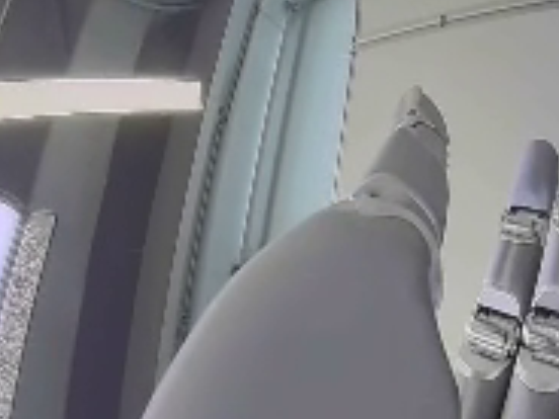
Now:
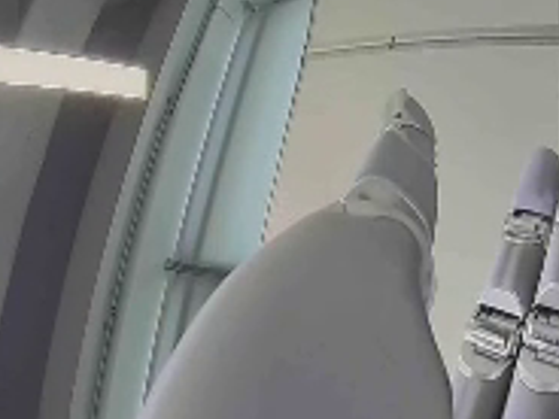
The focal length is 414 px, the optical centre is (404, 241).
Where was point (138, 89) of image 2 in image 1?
[191, 102]
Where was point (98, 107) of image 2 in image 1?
[154, 125]
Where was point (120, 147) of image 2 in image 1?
[179, 161]
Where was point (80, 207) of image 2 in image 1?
[143, 226]
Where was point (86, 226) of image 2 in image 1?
[151, 243]
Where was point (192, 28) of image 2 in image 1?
[238, 36]
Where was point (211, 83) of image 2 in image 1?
[261, 87]
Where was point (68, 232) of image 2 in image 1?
[133, 252]
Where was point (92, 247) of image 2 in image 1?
[159, 263]
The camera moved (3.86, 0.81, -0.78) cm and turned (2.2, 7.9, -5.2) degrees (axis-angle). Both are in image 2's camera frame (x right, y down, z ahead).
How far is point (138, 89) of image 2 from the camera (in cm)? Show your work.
In image 1: (191, 102)
Lens distortion: too large to triangulate
Depth ~ 130.3 cm
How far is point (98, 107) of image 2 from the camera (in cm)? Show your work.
In image 1: (154, 125)
Lens distortion: too large to triangulate
Depth ~ 151.9 cm
